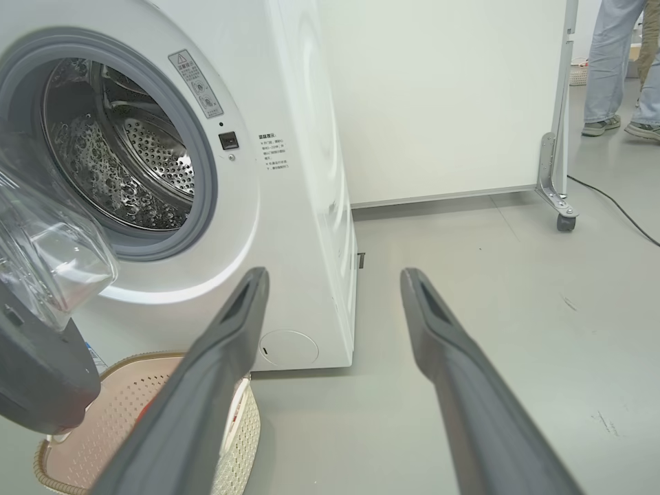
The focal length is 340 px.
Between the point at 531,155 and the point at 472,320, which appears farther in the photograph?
the point at 531,155

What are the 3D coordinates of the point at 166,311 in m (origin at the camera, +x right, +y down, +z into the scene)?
(-0.298, 0.116, 0.602)

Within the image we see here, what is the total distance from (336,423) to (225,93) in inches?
21.27

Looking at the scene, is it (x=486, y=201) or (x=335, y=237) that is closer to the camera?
(x=335, y=237)

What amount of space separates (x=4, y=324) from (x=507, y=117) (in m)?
1.154

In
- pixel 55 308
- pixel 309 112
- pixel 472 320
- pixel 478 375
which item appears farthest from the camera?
pixel 472 320

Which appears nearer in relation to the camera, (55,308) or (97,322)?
(55,308)

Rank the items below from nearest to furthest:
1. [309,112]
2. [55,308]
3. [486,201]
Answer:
[55,308] → [309,112] → [486,201]

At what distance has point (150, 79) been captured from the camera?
1.273 ft

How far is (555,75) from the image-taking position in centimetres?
91.9

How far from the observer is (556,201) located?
39.86 inches

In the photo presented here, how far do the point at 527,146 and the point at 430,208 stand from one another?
13.99 inches

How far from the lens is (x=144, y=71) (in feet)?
1.255

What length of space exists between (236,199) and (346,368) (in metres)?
0.406

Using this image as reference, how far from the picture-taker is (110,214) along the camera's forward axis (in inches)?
21.96

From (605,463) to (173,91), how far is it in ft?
2.494

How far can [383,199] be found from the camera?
3.857ft

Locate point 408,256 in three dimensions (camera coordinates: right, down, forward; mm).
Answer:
(225, 26, 991)

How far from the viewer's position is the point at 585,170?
128.2 centimetres

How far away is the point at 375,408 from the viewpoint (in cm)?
59.7

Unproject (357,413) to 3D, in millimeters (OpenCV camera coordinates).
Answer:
(47, 289, 593)

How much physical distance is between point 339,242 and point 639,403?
1.815 feet

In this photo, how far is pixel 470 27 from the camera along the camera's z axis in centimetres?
86.9
